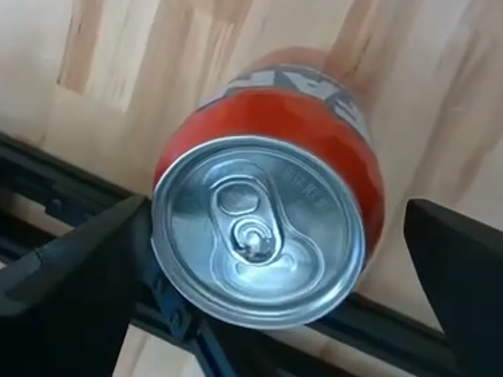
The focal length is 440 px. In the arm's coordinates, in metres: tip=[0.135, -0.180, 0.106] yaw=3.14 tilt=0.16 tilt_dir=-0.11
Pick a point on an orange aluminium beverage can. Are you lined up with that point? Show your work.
Orange aluminium beverage can: at (268, 223)
Where the gripper would land: (279, 215)
Gap right in the image ≈ -0.002 m
Gap up in the image ≈ -0.001 m
Image right, in the arm's axes = (cos(yaw), sin(yaw)) = (cos(3.14), sin(3.14)) = (-1.000, 0.002)
Image up, in the arm's axes = (-sin(yaw), cos(yaw)) = (-0.002, -1.000)
Move = gap right * image right + gap up * image up = -0.002 * (-1.000, 0.002) + (-0.001) * (-0.002, -1.000) = (0.002, 0.001) m
New position = tip + move = (0.135, -0.180) + (0.002, 0.001) = (0.137, -0.179) m
Distance to move = sqrt(0.002^2 + 0.001^2) = 0.002 m
Lined up (within 0.02 m)? 0.002 < 0.02, so yes
